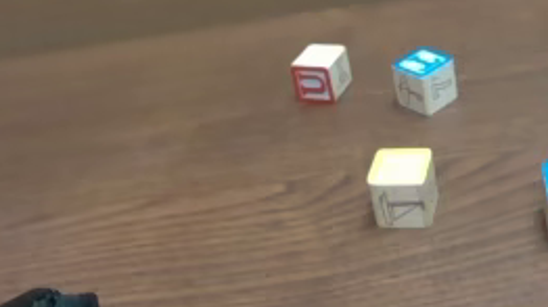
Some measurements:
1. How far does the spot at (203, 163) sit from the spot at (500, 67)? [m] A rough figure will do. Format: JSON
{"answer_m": 0.21}
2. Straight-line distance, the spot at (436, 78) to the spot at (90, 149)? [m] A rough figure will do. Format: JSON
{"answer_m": 0.25}
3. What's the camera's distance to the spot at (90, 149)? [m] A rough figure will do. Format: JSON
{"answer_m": 0.51}
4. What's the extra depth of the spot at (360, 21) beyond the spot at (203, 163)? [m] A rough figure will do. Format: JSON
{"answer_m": 0.12}
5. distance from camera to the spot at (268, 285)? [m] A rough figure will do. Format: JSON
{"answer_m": 0.35}
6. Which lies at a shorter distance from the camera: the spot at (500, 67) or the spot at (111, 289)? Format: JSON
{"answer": "spot at (111, 289)"}
